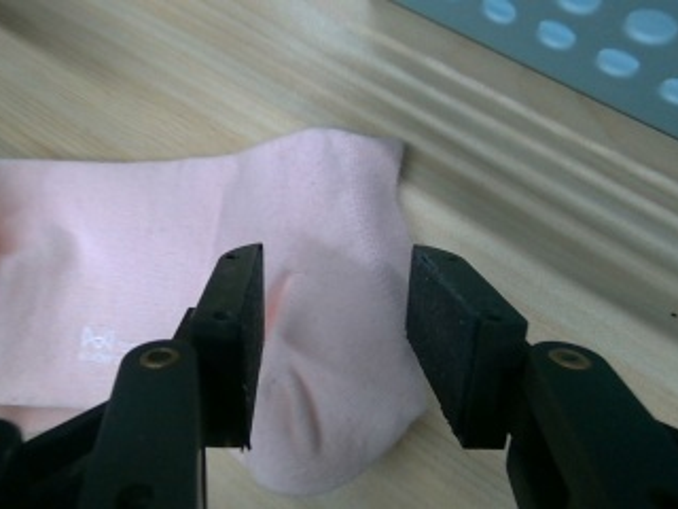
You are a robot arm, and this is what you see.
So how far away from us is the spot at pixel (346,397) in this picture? Depth: 0.132 meters.
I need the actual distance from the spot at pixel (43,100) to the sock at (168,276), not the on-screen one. They're about 0.086 meters apart.
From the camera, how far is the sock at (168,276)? About 0.148 meters from the camera.
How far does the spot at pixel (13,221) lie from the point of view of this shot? Approximately 0.144 meters.
